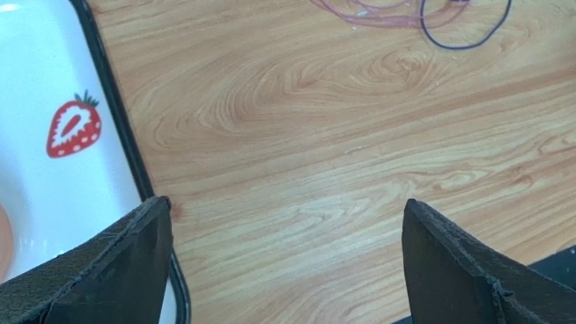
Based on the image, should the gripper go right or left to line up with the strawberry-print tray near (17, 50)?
left
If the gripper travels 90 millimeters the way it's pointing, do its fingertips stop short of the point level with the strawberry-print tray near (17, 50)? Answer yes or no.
yes
